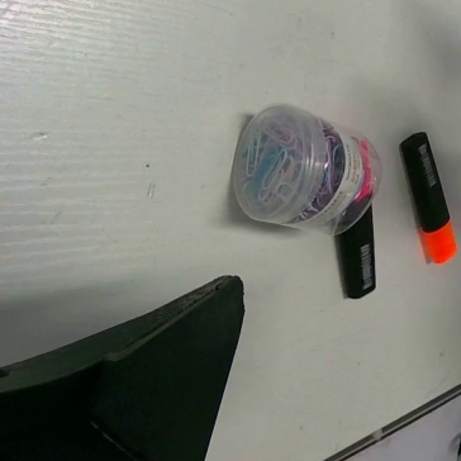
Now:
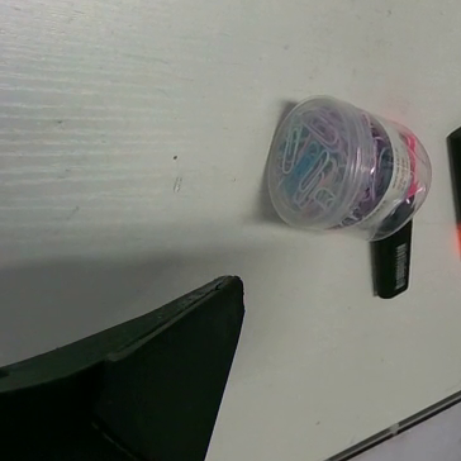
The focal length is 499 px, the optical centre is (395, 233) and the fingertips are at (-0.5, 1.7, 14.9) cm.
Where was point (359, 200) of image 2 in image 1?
[317, 192]
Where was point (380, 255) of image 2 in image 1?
[346, 256]
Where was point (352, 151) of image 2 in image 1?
[306, 147]
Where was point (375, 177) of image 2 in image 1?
[330, 171]
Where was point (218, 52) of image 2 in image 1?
[181, 71]
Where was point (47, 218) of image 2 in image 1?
[32, 222]
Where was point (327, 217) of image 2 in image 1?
[287, 208]
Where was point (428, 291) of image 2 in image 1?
[396, 293]
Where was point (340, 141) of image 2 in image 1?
[295, 139]
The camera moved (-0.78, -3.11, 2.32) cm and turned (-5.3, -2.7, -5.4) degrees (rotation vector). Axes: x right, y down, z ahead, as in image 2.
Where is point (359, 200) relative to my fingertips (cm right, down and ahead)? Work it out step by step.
Match in image 1: (317, 192)
Lens distortion: small
Corrected for the turn = (317, 192) rotated by (5.3, 2.7, 5.4) degrees = (346, 139)
Shift in y = 139 - 200 = -61 px
Pixels from centre = 139 - 233 = -94 px
Depth = (focal length · move down - pixels from centre · move ahead) / shift = (499 · (-3.11) - (-94) · 2.32) / (-61) = (-1551.89 - (-218.08)) / (-61) = -1333.81 / (-61) = 21.9 cm
Right of the camera = (x - centre x) · depth / focal length = (359 - 395) · 21.9 / 499 = -1.6 cm
Down from the camera = (y - centre y) · depth / focal length = (200 - 233) · 21.9 / 499 = -1.4 cm
Offset = (right, down, depth) - fingertips = (-1.6, -1.4, 21.9) - (-0.5, 1.7, 14.9) = (-1.1, -3.1, 7.0) cm
Would the fingertips close on that exact spot? no
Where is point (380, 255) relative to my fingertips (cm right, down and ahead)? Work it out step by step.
Match in image 1: (346, 256)
Lens distortion: small
Corrected for the turn = (346, 256) rotated by (5.3, 2.7, 5.4) degrees = (370, 206)
Shift in y = 206 - 255 = -49 px
Pixels from centre = 206 - 233 = -27 px
Depth = (focal length · move down - pixels from centre · move ahead) / shift = (499 · (-3.11) - (-27) · 2.32) / (-49) = (-1551.89 - (-62.64)) / (-49) = -1489.25 / (-49) = 30.4 cm
Right of the camera = (x - centre x) · depth / focal length = (380 - 395) · 30.4 / 499 = -0.9 cm
Down from the camera = (y - centre y) · depth / focal length = (255 - 233) · 30.4 / 499 = 1.3 cm
Offset = (right, down, depth) - fingertips = (-0.9, 1.3, 30.4) - (-0.5, 1.7, 14.9) = (-0.4, -0.4, 15.5) cm
Would the fingertips close on that exact spot? no
